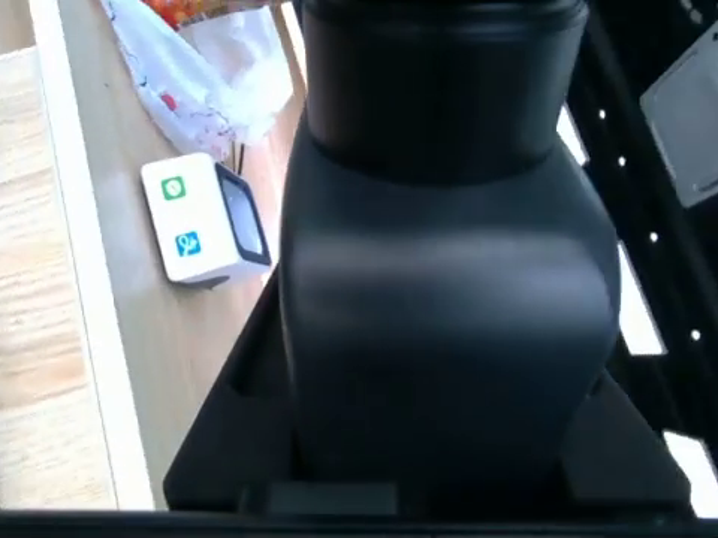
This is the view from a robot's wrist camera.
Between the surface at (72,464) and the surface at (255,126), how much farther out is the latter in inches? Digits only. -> 13.7
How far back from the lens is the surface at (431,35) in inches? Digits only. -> 2.0
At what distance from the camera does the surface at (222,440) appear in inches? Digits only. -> 2.9
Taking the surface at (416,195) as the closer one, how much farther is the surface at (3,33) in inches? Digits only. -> 10.7
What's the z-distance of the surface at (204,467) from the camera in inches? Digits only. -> 2.8
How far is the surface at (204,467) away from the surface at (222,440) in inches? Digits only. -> 0.2
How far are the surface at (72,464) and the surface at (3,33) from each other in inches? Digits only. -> 11.2
